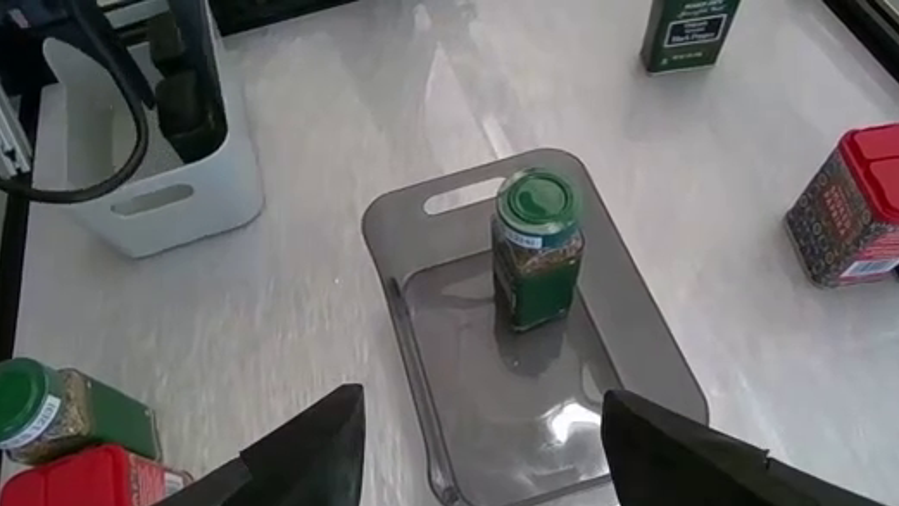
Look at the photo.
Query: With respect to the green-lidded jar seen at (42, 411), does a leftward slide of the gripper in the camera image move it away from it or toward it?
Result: Toward it
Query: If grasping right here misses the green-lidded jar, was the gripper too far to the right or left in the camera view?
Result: Right
